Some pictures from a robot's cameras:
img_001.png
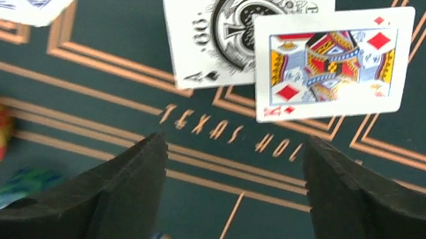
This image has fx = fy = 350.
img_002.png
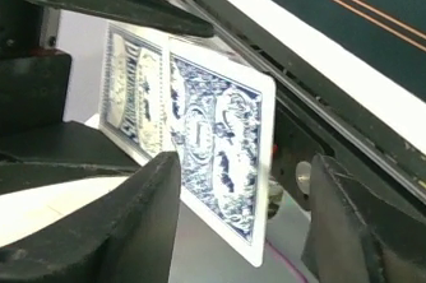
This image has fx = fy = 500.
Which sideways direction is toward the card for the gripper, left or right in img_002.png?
left

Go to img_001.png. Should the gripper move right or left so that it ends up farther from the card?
left

